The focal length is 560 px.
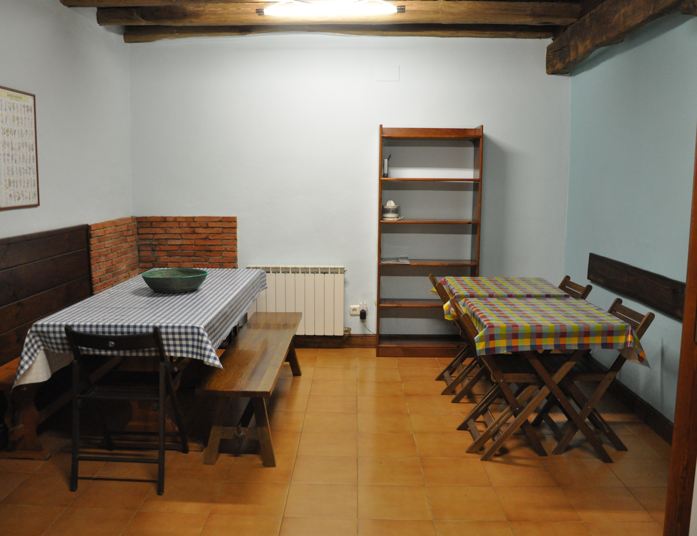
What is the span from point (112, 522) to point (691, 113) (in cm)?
397

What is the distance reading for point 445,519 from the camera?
2.76m

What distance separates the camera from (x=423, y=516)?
9.16 feet

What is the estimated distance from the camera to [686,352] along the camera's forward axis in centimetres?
205

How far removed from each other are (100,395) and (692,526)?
2.77 metres

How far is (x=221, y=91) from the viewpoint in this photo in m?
5.36

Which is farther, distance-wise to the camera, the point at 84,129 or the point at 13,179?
the point at 84,129

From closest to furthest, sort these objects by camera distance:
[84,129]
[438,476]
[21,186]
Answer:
[438,476], [21,186], [84,129]

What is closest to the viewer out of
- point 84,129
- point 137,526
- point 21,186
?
point 137,526

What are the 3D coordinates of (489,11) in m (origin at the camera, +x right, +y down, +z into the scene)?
(1.16, -2.11, 4.64)

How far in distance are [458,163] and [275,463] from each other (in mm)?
3340

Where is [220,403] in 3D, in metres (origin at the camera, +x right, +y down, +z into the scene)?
(-0.74, 0.78, 3.25)

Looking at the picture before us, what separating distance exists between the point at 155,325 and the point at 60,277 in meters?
1.64

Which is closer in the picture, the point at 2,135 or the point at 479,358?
the point at 2,135

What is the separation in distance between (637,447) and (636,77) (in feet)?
8.52

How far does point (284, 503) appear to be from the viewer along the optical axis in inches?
114

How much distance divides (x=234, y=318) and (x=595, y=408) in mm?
2688

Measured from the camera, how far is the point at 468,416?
3.72 meters

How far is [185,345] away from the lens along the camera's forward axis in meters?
3.00

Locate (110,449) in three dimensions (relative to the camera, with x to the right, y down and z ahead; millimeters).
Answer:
(-1428, 1088, 3381)

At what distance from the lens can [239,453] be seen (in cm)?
342

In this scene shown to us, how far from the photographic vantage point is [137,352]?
3.04 meters

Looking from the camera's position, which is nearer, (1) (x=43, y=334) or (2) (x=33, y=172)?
(1) (x=43, y=334)
